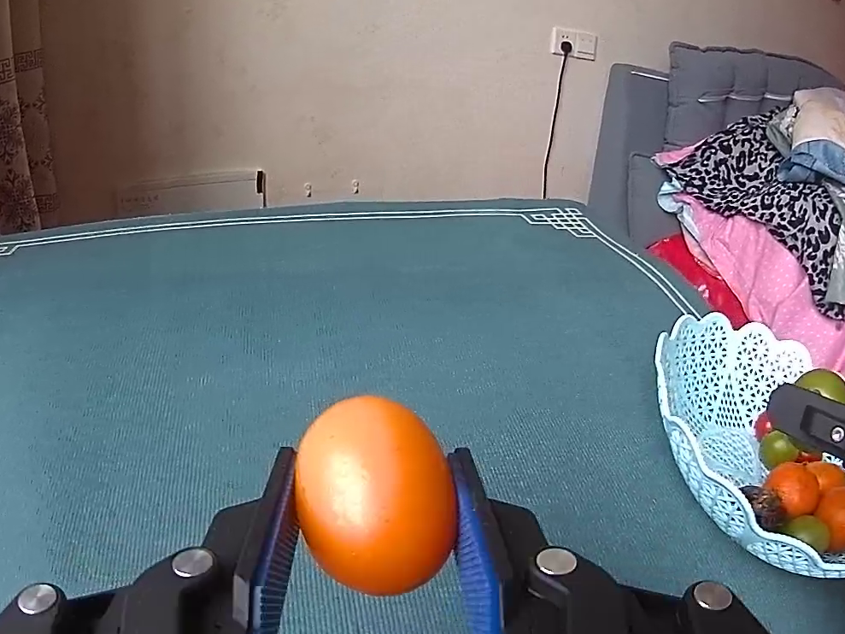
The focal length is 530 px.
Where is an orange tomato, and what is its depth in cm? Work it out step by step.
Position in the image: (373, 476)
Opposite edges: (296, 502), (453, 488)
Size in the image = sqrt((453 - 296)^2 + (502 - 488)^2) = 158 px
Physical size: about 3.2 cm
Distance = focal length * physical size / size in the image = 530 * 3.2 / 158 = 10.7 cm
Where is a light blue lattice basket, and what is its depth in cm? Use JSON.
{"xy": [715, 376], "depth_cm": 31.2}
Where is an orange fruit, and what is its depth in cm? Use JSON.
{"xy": [791, 484], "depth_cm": 21.8}
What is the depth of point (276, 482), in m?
0.105
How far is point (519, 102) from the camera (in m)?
1.480
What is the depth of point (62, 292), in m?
0.383
